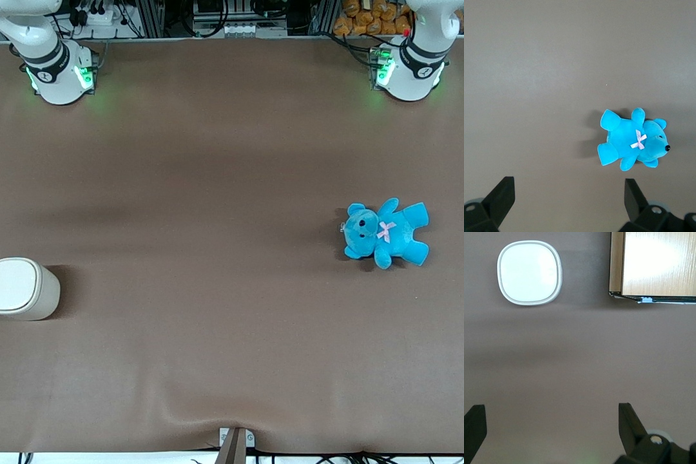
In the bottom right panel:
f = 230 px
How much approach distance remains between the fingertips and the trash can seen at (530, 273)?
32.3 centimeters ahead.

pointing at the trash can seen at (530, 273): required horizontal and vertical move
Translate 7.1 centimeters left and 11.8 centimeters up.

